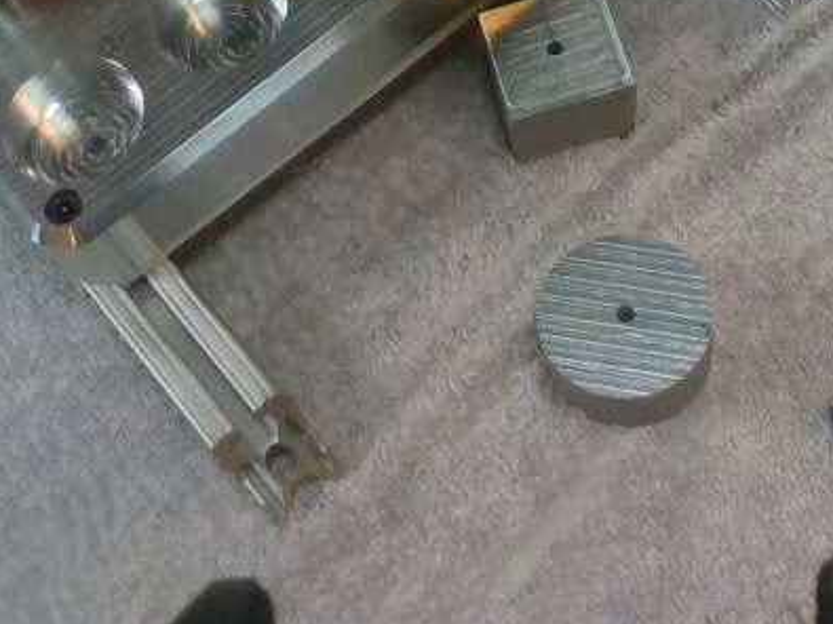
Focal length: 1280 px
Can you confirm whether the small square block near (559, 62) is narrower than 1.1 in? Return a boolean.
False
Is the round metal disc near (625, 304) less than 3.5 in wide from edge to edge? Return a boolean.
True
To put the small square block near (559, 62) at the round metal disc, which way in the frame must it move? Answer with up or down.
Down.
